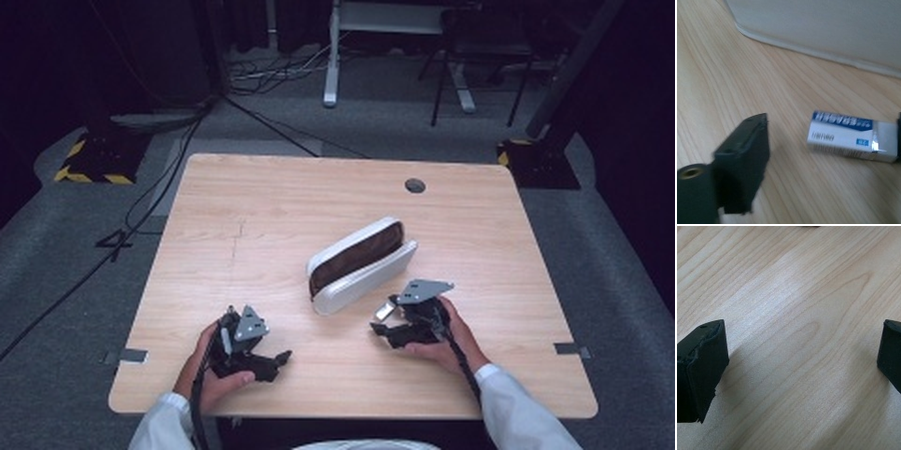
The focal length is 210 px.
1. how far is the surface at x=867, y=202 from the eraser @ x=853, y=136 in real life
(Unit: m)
It's about 0.031 m.
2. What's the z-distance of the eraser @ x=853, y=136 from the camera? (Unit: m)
It's 0.094 m away.
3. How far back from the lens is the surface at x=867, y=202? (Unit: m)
I'd estimate 0.089 m.
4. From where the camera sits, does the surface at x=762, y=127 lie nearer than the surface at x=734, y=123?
Yes.
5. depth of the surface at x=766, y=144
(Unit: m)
Roughly 0.092 m.
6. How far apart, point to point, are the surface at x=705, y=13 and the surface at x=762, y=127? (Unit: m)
Looks like 0.134 m.
